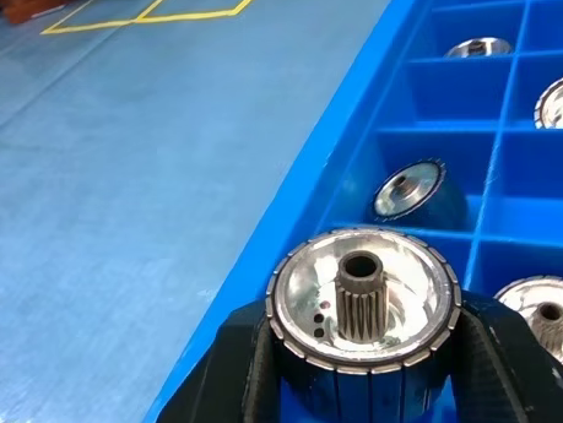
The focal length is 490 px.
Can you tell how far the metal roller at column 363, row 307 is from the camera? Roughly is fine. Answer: Approx. 8 centimetres.
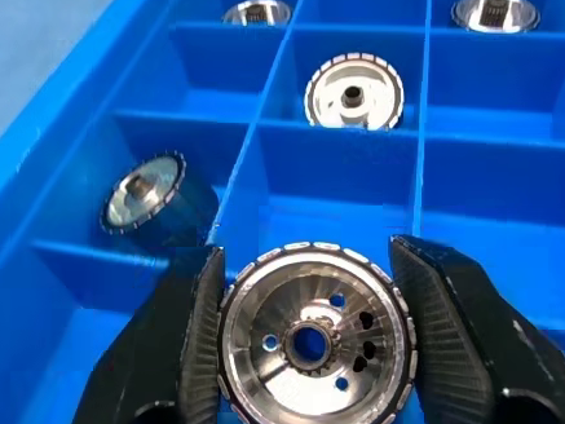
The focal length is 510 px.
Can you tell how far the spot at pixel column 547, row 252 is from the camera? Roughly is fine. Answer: Approx. 17 centimetres.
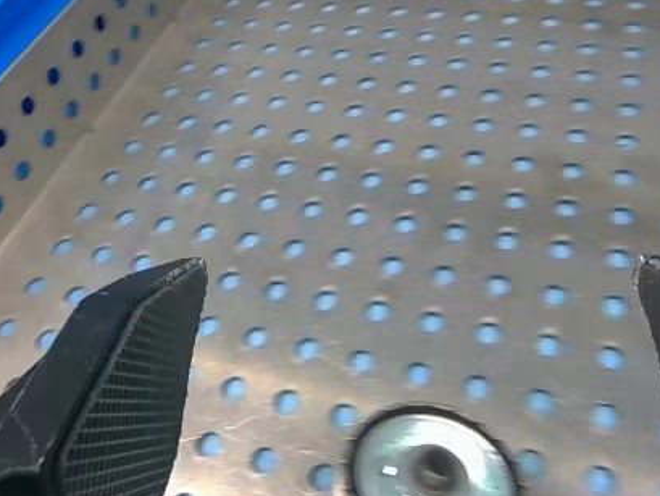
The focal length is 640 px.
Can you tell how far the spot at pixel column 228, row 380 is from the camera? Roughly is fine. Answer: Approx. 19 centimetres.
